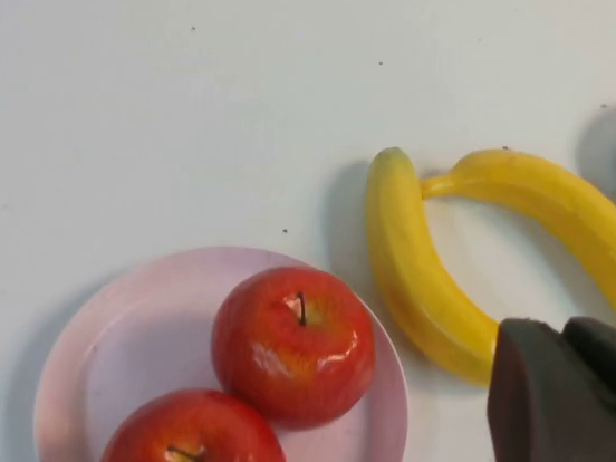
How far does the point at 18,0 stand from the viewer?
545mm

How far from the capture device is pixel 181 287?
391 millimetres

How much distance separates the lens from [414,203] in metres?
0.405

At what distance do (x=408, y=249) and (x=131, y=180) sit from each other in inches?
7.49

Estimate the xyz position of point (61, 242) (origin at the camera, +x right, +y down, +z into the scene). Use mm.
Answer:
(-150, 7, 410)

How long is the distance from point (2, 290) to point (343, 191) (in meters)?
0.218

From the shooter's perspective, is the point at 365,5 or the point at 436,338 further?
the point at 365,5

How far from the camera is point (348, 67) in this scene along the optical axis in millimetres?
528

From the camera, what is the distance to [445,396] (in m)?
0.368

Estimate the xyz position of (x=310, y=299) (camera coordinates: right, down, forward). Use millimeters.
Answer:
(1, 32, 313)

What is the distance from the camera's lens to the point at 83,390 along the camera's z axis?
0.348m

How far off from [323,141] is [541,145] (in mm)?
157

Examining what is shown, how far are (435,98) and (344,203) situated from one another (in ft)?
0.423

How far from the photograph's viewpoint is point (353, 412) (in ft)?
1.162

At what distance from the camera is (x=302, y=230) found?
1.410ft

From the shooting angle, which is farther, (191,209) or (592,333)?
(191,209)

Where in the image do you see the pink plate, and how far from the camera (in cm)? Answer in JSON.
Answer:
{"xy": [118, 353], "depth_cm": 36.5}

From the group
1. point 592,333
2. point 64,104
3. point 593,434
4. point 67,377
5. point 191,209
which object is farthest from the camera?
point 64,104
